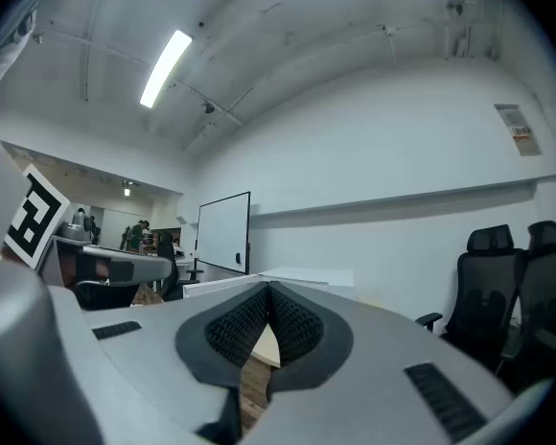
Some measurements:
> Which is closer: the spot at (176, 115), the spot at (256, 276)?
spot at (256, 276)
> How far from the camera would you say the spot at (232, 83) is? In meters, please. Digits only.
1.37
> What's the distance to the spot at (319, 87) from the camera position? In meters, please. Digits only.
1.36
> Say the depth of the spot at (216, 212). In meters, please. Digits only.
1.87
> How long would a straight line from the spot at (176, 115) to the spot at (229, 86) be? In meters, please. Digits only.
1.18
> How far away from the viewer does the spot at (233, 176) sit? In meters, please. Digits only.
2.01
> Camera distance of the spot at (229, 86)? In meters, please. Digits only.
1.41
